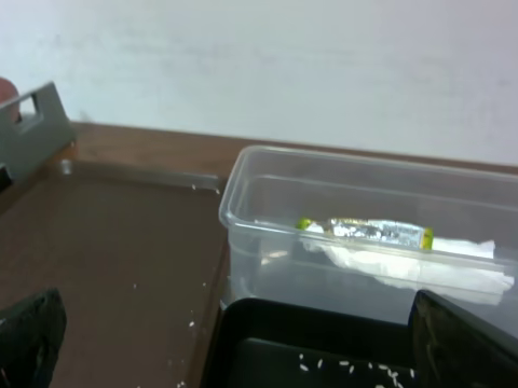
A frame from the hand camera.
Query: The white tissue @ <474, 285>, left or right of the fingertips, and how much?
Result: Right: 17.7 cm
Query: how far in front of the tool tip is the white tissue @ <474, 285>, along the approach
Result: 13.3 cm
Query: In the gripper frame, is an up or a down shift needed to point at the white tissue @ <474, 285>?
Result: Down
